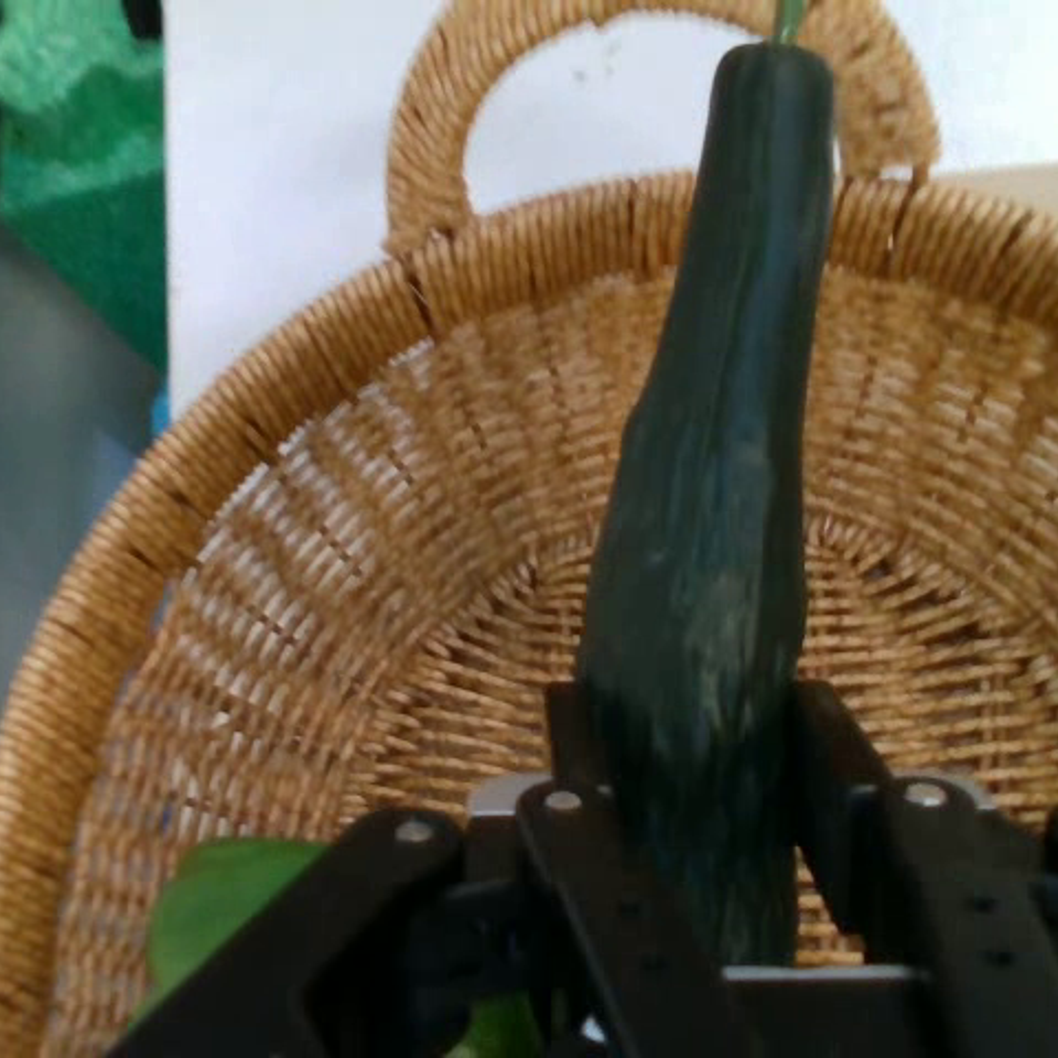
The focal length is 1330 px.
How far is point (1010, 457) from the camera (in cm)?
28.0
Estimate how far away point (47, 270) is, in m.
0.690
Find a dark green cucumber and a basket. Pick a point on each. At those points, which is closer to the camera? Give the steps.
Dark green cucumber: pixel (697, 596), depth ≈ 17.1 cm
Basket: pixel (309, 627), depth ≈ 31.8 cm
Depths: 17.1 < 31.8
Closer: dark green cucumber
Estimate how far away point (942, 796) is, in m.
0.137
